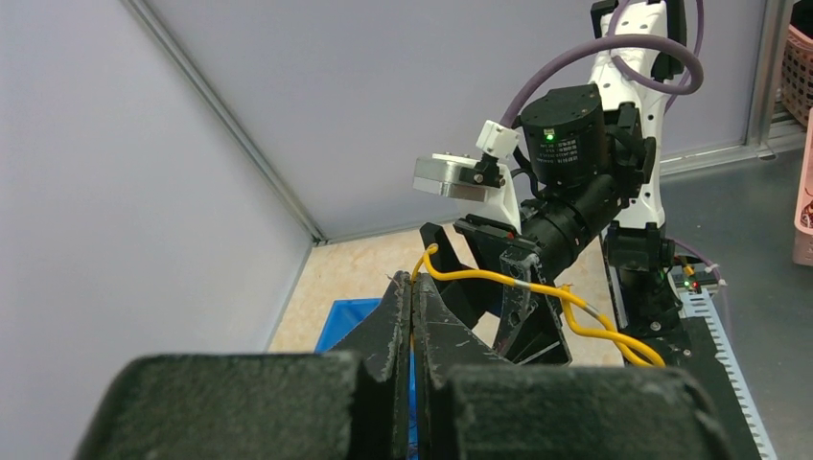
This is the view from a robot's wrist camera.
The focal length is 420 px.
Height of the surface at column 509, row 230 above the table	0.418 m
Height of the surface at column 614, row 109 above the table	0.389 m
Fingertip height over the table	0.514 m
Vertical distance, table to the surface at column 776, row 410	0.000 m
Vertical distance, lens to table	0.619 m
